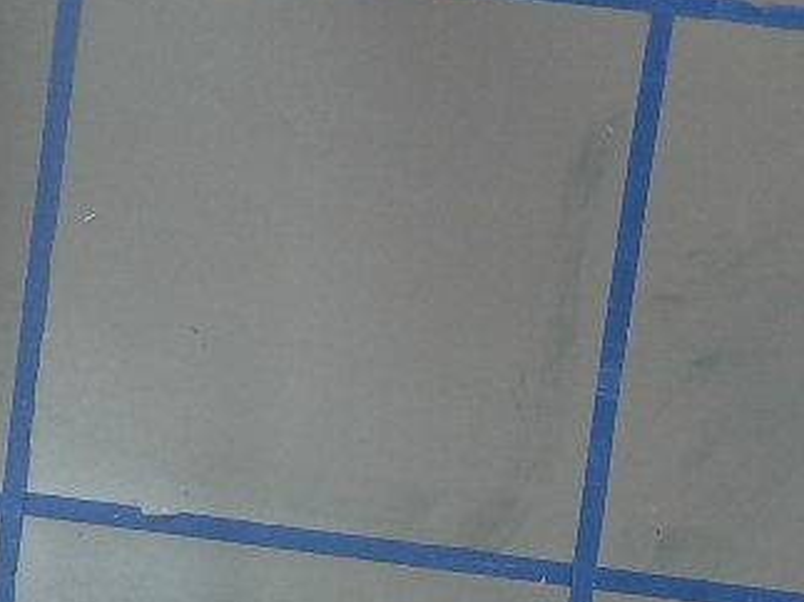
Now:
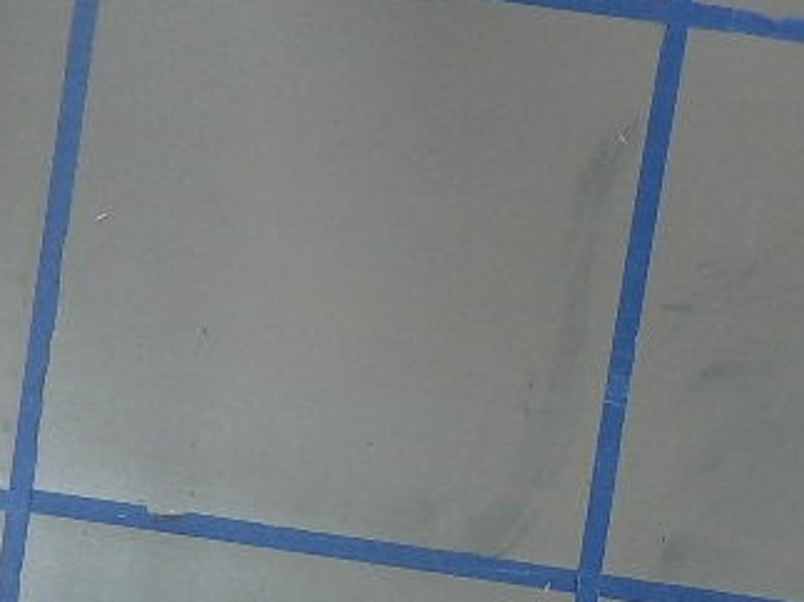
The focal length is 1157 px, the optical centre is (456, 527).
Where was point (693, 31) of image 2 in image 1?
[679, 19]
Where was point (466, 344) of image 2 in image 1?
[457, 339]
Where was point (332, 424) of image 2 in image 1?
[324, 421]
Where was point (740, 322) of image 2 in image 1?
[731, 311]
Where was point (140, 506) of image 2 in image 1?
[134, 506]
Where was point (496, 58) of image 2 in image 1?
[482, 51]
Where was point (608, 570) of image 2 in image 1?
[604, 563]
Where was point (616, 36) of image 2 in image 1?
[601, 26]
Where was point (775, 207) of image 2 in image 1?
[764, 195]
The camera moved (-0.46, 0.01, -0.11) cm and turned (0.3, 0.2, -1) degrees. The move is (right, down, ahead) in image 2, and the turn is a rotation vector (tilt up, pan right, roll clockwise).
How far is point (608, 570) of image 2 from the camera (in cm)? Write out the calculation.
Match in image 1: (604, 563)
Lens distortion: small
Corrected for the turn = (604, 563) rotated by (-0.3, -0.2, 1) degrees = (599, 572)
Shift in x = 599 - 608 = -9 px, too small to triangulate
Depth ~ 48.5 cm
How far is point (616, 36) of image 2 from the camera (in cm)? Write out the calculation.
Match in image 1: (601, 26)
Lens distortion: small
Corrected for the turn = (601, 26) rotated by (-0.3, -0.2, 1) degrees = (605, 36)
Shift in x = 605 - 616 = -11 px
Pixels from centre = 605 - 456 = 149 px
Depth = (focal length * move right - pixels from centre * move ahead) / shift = (1157 * (-0.46) - 149 * (-0.11)) / (-11) = (-532.22 - (-16.39)) / (-11) = -515.83 / (-11) = 46.9 cm
